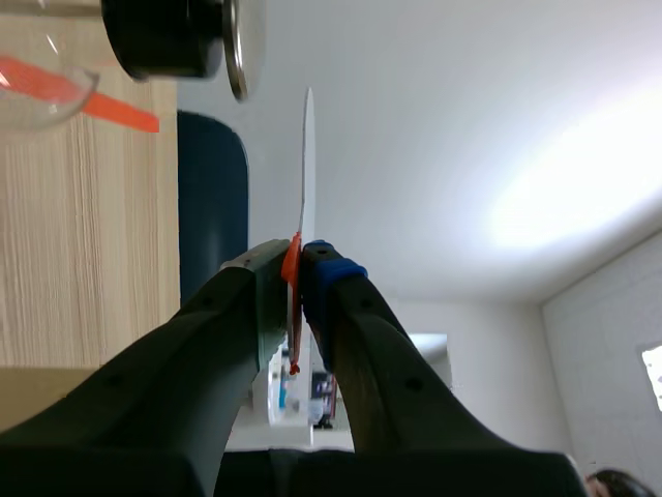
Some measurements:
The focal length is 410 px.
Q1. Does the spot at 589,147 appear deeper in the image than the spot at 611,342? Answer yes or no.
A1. No

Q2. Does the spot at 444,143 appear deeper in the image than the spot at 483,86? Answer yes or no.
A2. Yes

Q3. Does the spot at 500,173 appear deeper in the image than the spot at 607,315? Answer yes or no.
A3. No

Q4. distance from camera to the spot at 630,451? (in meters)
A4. 1.95 metres

